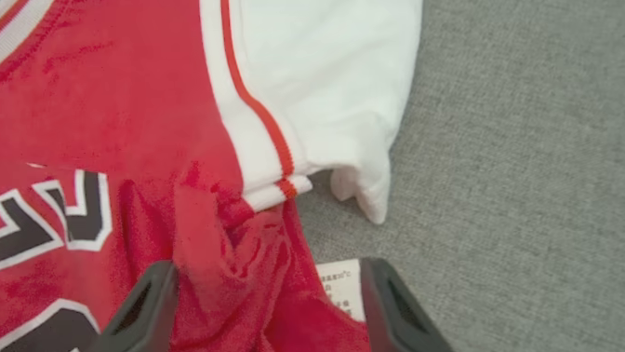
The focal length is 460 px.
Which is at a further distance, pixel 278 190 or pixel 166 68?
pixel 166 68

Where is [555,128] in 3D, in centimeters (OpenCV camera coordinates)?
(8.3, -1.5, 17.2)

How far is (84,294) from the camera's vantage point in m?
0.12

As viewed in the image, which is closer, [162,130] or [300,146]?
[300,146]

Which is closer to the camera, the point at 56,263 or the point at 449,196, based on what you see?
the point at 56,263

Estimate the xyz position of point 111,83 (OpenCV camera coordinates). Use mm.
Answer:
(-77, -36, 173)

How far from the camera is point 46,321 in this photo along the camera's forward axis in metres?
0.12

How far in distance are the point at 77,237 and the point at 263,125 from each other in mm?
63

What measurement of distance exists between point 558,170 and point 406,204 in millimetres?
51

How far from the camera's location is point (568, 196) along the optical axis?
15.7cm

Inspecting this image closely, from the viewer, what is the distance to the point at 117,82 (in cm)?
17.3

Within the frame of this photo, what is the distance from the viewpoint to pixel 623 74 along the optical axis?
0.19 m

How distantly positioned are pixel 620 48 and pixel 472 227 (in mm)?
104

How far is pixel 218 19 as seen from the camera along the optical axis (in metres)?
0.19

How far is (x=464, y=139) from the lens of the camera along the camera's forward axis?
0.552 feet

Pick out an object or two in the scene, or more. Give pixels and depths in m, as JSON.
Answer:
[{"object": "small white care label", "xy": [343, 285], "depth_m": 0.136}]

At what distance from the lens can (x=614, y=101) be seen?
7.07 inches

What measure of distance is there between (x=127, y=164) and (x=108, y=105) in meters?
0.03
